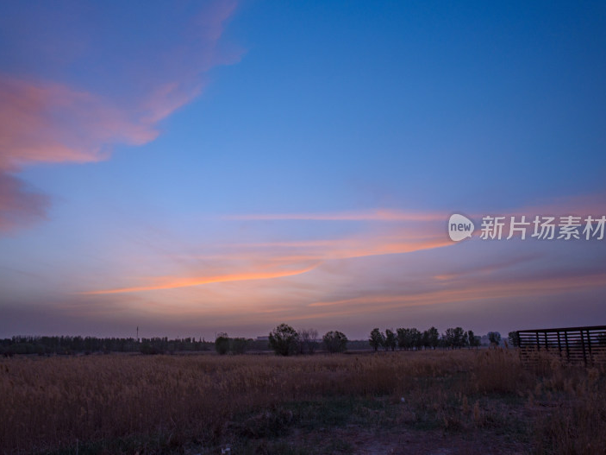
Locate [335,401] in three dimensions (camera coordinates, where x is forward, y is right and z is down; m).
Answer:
(11.71, 0.93, 5.00)

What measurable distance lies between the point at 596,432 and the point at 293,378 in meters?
10.1

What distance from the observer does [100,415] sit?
30.0 ft

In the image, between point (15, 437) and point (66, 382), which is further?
point (66, 382)

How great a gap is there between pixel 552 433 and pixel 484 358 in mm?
10559

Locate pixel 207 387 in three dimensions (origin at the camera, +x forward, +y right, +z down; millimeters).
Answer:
(12681, -3004, 4996)

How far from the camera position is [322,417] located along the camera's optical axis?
9682 millimetres

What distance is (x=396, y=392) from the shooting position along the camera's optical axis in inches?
514

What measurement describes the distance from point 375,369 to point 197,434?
964 centimetres

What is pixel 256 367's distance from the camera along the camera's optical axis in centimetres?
2145

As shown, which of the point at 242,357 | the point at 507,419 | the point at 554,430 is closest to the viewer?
the point at 554,430

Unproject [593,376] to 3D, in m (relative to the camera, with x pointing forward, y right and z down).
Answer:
(10.10, 7.09, 3.63)

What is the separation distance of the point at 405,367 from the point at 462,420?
31.4 ft

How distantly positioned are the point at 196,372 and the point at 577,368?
15347 millimetres

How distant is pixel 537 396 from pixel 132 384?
11906 millimetres

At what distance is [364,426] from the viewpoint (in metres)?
8.89

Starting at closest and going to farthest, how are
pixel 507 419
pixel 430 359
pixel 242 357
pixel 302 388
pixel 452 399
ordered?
pixel 507 419
pixel 452 399
pixel 302 388
pixel 430 359
pixel 242 357

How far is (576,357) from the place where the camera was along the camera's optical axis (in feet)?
64.0

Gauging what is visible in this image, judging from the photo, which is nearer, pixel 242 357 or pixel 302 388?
pixel 302 388

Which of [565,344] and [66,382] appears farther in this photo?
[565,344]

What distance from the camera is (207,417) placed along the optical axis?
29.4 feet

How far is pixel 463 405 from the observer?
9.26 m

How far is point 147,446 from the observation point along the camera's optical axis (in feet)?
24.0
